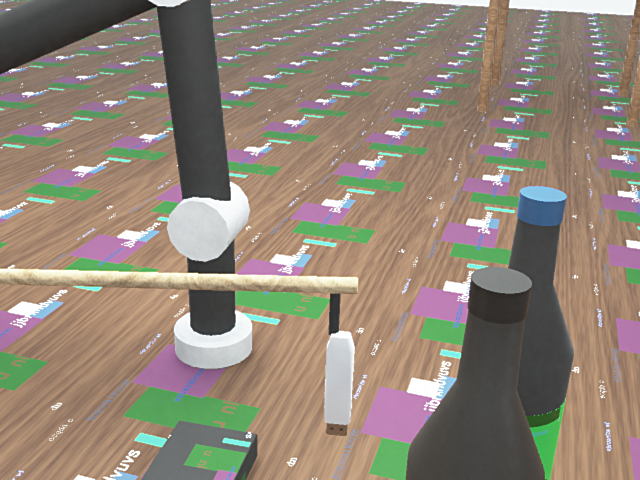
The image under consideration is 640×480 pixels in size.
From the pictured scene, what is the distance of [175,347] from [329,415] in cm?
58.5

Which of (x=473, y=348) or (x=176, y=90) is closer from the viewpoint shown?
(x=473, y=348)

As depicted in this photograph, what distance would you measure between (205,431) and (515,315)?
404mm

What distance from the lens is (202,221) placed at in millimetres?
760

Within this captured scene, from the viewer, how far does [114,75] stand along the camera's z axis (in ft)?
7.533

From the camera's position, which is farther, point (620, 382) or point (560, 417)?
point (620, 382)

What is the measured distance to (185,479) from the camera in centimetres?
62.7

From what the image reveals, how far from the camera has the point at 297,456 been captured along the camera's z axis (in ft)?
2.291

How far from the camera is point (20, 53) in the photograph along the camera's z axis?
72.6 centimetres

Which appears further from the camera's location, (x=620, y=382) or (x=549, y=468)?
(x=620, y=382)

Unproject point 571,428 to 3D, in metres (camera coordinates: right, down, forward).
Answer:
(0.254, 0.190, 0.749)

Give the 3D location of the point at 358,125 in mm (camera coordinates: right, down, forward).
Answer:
(95, -281, 1826)

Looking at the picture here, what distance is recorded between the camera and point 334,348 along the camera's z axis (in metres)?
0.275

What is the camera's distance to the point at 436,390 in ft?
2.635

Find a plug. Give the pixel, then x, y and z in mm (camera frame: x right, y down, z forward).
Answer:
[338,383], at (7, 54, 281)

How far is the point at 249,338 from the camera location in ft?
2.768

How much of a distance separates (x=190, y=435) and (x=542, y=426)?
0.320 m

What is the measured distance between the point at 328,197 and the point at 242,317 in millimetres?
521
